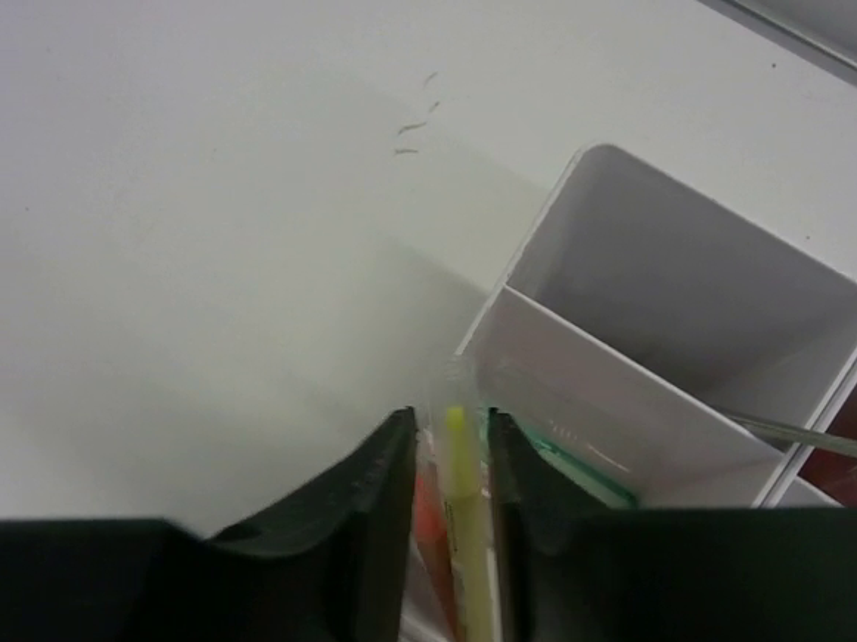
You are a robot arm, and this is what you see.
[request] Quick sanity check: is the thin yellow-green stick @ (465, 508) closer than 0.01 m to the end effector tips? Yes or no?
[reply] No.
[request] State whether the thin pale stick @ (810, 434) appears left or right of the gripper.
[reply] Right.
[request] Measure the sideways offset of the white six-compartment plastic organiser tray @ (670, 303) from the jaws. Report lengths in meters.
[reply] 0.077 m to the right.
[request] How deep is the white six-compartment plastic organiser tray @ (670, 303) relative to the fingertips, in the gripper's pointing direction, in meters?
[reply] 0.064 m.
